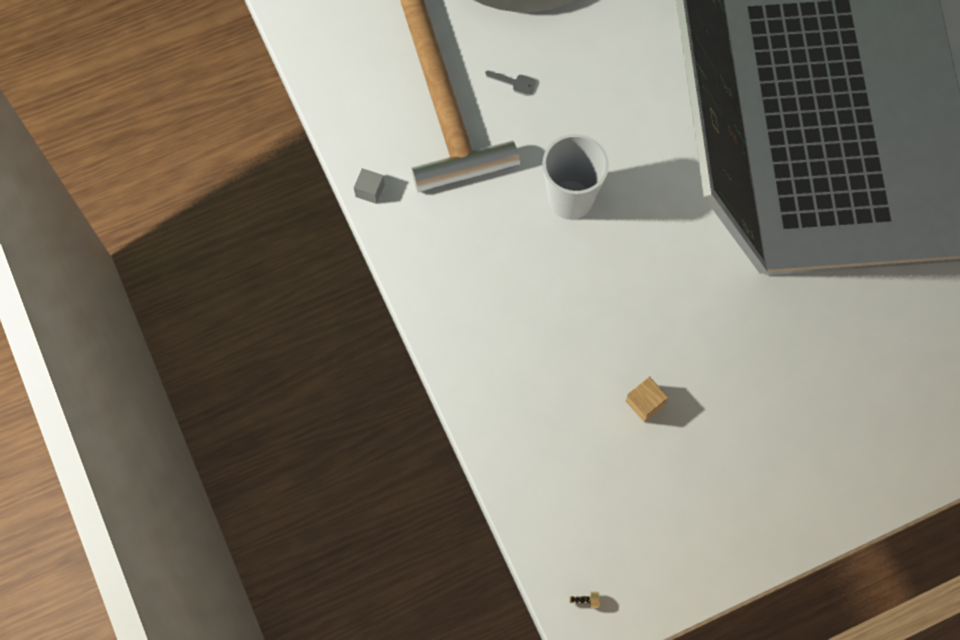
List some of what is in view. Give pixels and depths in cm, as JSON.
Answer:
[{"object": "hammer", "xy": [449, 115], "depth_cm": 145.8}, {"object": "cup", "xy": [574, 173], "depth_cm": 144.3}]

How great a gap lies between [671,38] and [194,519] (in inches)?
31.22

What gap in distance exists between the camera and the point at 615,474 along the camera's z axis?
1.35 metres

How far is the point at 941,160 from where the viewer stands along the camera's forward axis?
1.45 m

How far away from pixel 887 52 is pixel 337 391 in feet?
3.00

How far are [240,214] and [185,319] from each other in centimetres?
18.3

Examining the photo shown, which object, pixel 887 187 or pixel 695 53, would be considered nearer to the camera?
pixel 695 53

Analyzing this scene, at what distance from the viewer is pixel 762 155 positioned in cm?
145.6

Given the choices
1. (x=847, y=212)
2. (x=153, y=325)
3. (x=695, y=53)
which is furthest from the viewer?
(x=153, y=325)

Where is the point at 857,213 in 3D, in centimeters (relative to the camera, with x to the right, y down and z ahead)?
(38.6, -10.9, 143.3)

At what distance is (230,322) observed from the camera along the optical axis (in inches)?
80.88

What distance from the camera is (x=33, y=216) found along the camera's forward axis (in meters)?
1.42

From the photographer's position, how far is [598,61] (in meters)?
1.51

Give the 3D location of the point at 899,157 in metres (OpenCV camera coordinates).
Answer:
(0.436, -0.169, 1.455)

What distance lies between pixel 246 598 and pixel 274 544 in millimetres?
87

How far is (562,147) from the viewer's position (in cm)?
139.6

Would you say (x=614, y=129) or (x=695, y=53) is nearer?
(x=695, y=53)

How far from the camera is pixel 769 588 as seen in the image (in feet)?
4.32
